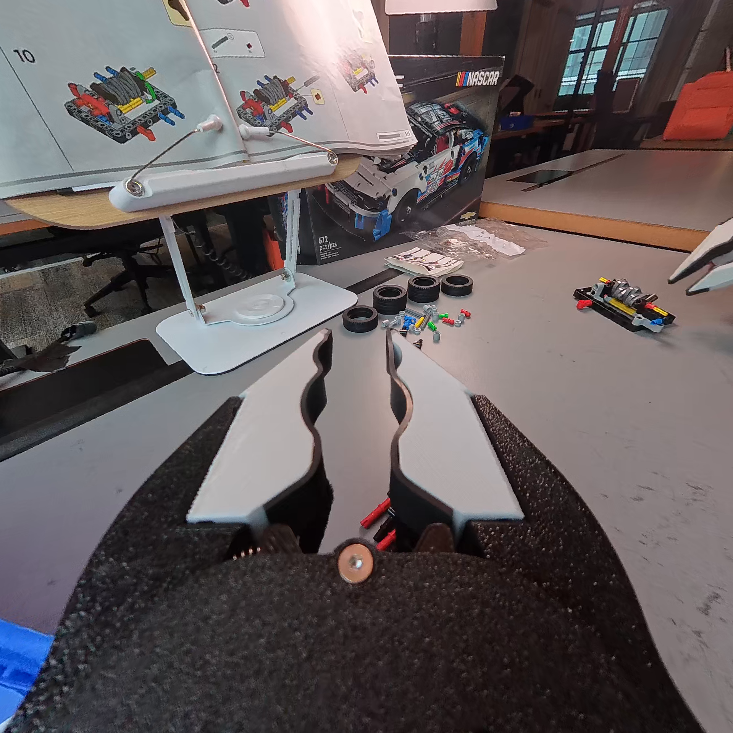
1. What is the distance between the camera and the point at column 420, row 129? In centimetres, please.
49.7 centimetres
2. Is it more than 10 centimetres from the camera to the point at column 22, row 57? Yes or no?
Yes
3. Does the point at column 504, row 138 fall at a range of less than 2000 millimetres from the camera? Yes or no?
No
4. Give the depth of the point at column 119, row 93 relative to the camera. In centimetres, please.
22.1 centimetres
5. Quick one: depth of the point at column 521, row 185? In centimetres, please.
81.2 centimetres
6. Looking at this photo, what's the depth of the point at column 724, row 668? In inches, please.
5.3 inches
